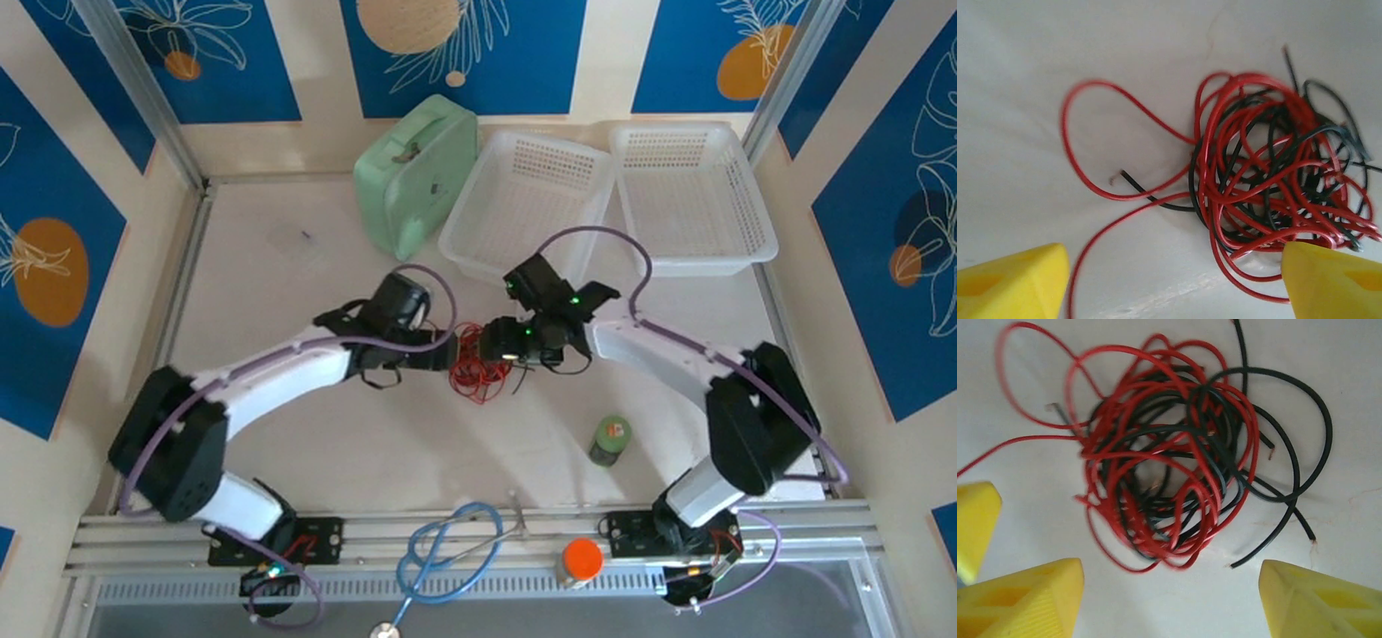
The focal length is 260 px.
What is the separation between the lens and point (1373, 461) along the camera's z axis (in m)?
0.136

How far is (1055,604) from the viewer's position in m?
0.073

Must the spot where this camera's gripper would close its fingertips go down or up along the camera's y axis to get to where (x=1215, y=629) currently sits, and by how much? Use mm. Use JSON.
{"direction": "down", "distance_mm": 77}

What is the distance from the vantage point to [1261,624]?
176 millimetres

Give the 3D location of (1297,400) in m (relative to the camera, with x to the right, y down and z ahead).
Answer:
(0.072, -0.043, 0.144)

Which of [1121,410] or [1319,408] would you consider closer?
[1319,408]

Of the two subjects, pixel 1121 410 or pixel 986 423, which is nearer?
pixel 1121 410

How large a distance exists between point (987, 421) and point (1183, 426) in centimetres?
21.2

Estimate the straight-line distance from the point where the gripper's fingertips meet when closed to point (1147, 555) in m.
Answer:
0.083

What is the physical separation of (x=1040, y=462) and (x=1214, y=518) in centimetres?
16.4

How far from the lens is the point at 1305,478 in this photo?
15.0 cm

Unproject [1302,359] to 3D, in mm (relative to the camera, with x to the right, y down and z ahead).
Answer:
(72, -65, 140)

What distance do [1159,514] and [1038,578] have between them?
0.357ft

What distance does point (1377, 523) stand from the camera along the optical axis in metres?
0.140

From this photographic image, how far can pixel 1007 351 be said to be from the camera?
0.219 m

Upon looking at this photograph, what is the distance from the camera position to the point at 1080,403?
0.200 metres

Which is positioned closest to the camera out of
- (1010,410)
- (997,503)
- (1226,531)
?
(997,503)

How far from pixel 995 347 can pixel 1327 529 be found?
0.951 feet

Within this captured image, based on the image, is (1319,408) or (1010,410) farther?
(1010,410)

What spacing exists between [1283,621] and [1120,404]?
5.72 inches

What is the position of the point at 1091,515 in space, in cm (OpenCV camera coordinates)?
(-6.3, 3.0, 21.5)

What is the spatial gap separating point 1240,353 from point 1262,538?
0.371ft

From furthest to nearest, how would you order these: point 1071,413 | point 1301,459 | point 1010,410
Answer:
point 1010,410 > point 1071,413 > point 1301,459

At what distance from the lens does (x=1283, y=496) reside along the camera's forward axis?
0.148 m

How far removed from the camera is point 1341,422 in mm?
138

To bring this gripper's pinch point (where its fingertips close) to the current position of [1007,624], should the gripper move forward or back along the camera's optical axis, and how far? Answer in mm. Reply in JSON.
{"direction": "back", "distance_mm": 40}

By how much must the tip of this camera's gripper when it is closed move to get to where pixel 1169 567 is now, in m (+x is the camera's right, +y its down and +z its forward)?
(0.000, 0.027, 0.084)
